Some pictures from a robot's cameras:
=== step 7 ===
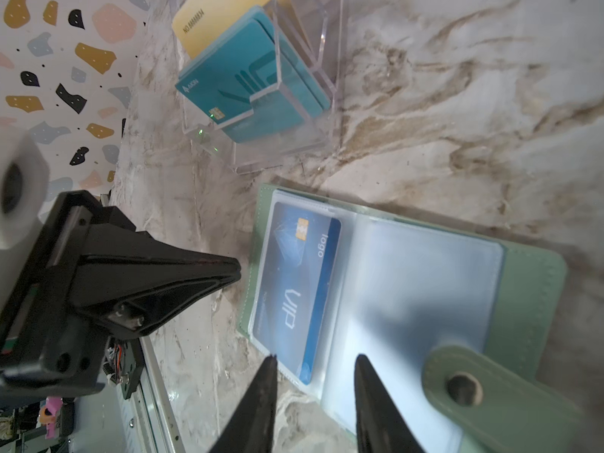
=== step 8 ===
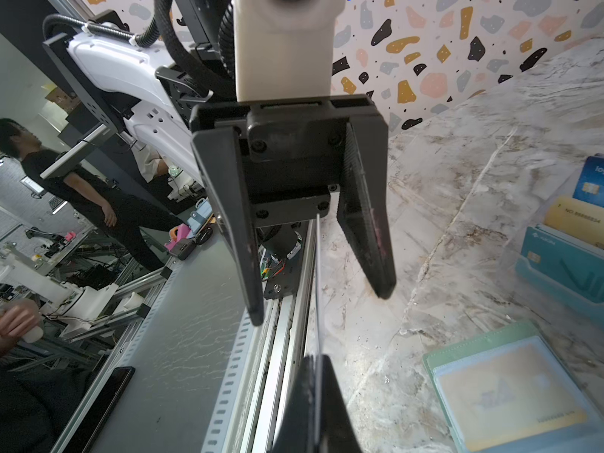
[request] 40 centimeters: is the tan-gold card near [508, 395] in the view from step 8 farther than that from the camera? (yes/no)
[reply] no
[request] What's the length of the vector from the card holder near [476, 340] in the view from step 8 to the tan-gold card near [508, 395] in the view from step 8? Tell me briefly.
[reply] About 4.7 centimeters apart.
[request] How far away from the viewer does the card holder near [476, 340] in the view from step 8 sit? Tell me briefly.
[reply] I'd say 24.0 centimeters.
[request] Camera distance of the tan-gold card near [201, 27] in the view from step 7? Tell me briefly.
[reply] That's 15.5 centimeters.
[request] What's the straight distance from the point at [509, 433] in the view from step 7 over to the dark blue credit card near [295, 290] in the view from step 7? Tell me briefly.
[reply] They're about 10.2 centimeters apart.
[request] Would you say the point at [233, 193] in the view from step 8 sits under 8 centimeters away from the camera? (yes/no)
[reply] no
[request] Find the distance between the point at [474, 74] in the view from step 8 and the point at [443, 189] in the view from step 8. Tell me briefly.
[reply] About 33.1 centimeters apart.
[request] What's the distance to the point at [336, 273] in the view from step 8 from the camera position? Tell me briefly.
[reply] Somewhere near 40.9 centimeters.
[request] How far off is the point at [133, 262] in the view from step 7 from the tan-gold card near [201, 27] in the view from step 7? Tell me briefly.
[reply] 13.5 centimeters or so.
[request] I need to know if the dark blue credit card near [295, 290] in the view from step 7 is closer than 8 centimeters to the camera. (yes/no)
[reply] no
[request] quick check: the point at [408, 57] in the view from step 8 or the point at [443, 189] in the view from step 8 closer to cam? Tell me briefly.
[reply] The closer one is the point at [443, 189] in the view from step 8.
